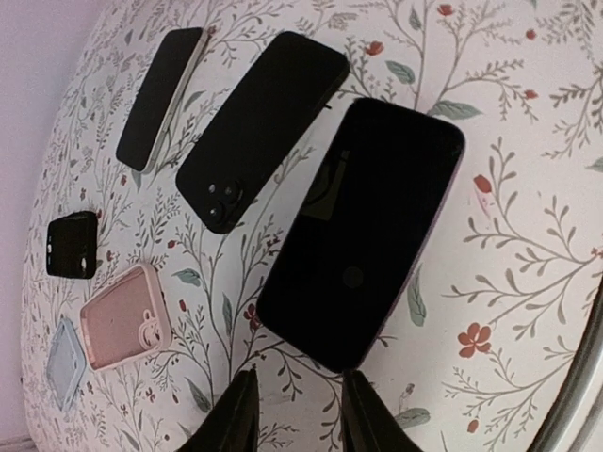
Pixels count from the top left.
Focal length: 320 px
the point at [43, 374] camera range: 37.5 centimeters.
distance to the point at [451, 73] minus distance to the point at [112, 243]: -12.6 centimeters.
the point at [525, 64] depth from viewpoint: 13.7 centimeters.
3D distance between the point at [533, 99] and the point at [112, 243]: 35.8 centimeters.
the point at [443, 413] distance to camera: 13.8 centimeters.
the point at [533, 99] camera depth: 13.4 centimeters.
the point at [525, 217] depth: 13.3 centimeters.
